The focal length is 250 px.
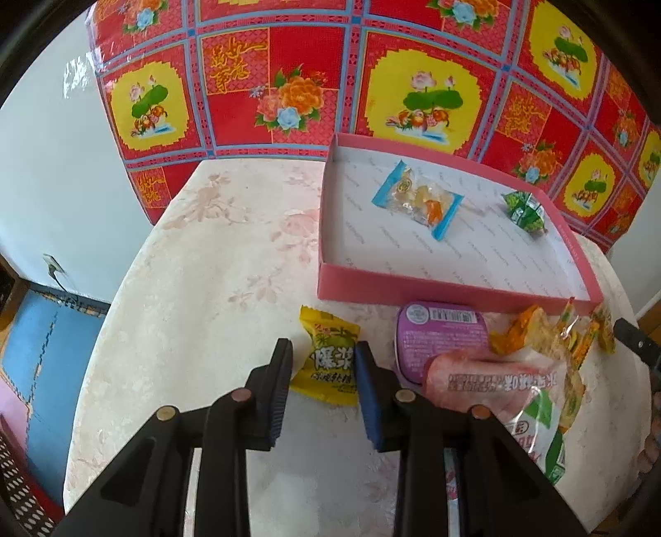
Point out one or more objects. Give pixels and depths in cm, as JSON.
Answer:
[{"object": "green packet", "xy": [526, 210], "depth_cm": 19.0}, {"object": "purple tub", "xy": [440, 336], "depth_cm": 11.9}, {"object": "pink tray", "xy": [413, 287], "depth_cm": 12.7}, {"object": "yellow snack packet", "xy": [329, 358], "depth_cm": 11.4}, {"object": "blue-ended candy bag", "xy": [417, 199], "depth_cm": 18.4}, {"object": "pink bag", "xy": [508, 388], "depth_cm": 7.4}]

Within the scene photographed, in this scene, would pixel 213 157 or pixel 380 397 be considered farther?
pixel 213 157

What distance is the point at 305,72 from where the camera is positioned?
0.17 m

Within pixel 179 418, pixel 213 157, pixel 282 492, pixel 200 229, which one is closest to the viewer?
pixel 179 418

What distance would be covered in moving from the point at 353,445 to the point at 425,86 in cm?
27.8

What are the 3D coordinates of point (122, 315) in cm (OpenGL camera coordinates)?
(-12.9, -2.2, -12.7)

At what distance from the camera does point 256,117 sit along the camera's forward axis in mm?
208

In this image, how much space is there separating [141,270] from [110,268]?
0.48m

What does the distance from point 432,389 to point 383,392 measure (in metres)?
0.02

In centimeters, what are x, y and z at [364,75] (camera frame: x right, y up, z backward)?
(4.0, 18.4, -16.8)

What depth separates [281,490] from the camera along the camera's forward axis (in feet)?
0.28

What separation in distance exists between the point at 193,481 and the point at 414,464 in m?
0.10

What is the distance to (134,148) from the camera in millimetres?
220

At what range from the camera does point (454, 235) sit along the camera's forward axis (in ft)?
0.62

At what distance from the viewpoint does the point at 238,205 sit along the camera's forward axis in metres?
0.19

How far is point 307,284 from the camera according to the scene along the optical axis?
0.503 ft

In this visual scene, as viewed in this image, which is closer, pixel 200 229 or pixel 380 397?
pixel 380 397

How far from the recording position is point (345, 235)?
0.18 meters
